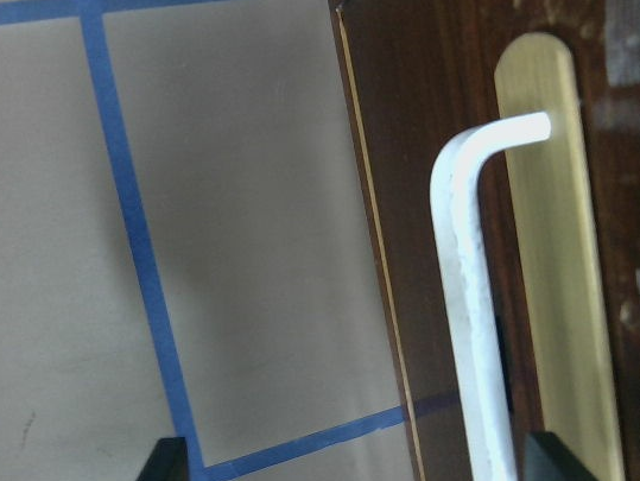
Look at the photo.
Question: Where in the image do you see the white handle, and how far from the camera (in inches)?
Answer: <464, 317>, 5.9 inches

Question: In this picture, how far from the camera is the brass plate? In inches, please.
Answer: I'd estimate 6.2 inches.

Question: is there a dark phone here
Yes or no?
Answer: no

